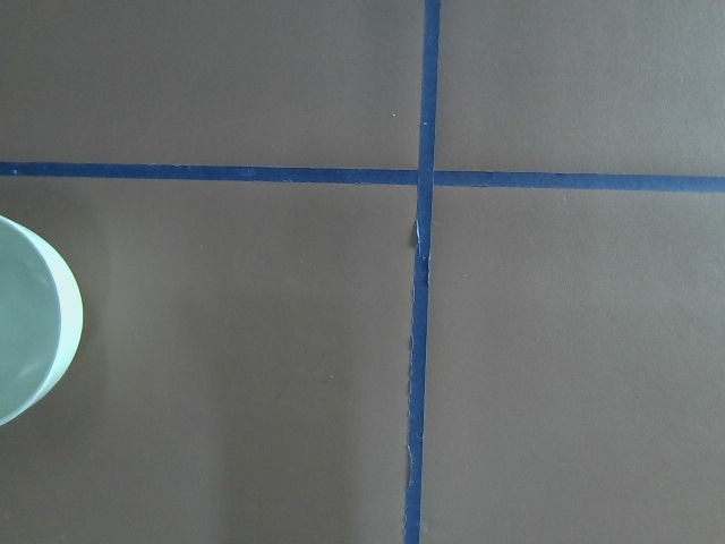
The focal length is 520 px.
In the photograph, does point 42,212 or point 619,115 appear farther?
point 42,212

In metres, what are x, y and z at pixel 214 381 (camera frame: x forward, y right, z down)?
(0.357, -0.102, 0.076)

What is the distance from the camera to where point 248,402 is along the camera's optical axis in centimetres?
35.5

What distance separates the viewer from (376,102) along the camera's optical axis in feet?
1.158

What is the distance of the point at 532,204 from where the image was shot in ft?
1.130

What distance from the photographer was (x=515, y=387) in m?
0.343

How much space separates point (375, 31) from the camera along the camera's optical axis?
35.4 centimetres

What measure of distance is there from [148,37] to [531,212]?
11.39 inches

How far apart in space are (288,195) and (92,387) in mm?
190

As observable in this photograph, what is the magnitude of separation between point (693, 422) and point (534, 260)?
0.474 feet

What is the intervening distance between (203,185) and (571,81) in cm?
25.6

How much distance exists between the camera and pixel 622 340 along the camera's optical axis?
0.339m

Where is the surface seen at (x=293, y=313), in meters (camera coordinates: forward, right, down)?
(0.354, -0.047, 0.029)

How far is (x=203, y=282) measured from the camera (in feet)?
1.177

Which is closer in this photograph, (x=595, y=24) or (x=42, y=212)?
(x=595, y=24)

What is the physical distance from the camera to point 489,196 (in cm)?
34.6

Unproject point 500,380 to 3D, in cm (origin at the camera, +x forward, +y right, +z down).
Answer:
(34.3, 8.9, 7.2)

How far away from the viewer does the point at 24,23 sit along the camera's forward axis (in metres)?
0.372

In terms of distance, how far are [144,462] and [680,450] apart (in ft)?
1.163

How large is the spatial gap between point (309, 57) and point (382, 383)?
0.742 ft
